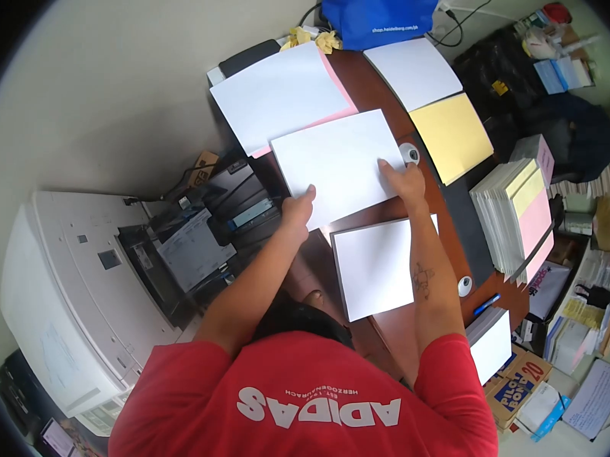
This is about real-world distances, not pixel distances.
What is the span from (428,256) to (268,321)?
370mm

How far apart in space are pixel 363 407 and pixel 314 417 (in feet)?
0.205

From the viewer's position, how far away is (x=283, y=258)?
400 millimetres

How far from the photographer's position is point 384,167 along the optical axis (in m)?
0.495

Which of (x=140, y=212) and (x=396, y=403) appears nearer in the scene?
(x=396, y=403)

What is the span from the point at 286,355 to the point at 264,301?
0.333 ft

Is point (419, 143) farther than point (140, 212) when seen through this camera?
No

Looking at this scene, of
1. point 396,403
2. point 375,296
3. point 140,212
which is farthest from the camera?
point 140,212

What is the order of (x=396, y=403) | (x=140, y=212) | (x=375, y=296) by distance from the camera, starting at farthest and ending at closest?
(x=140, y=212), (x=375, y=296), (x=396, y=403)

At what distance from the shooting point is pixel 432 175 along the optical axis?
1.837ft

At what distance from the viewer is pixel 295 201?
1.450ft

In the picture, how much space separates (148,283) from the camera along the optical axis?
64.8cm

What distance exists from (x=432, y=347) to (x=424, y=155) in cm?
49.5

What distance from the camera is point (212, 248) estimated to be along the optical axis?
2.749 ft

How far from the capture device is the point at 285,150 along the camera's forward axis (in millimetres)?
491

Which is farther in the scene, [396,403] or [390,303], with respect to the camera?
[390,303]

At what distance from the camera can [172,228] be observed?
80.9 centimetres

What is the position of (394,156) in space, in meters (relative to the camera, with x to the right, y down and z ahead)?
(0.210, -0.174, 0.508)

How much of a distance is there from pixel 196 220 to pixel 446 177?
85.8 cm

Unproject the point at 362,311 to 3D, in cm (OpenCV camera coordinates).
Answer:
(13.8, 19.8, 52.4)

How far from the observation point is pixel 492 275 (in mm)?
606

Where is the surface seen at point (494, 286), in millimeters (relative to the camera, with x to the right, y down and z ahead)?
(671, 199, 606)

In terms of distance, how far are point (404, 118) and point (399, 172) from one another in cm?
19.7
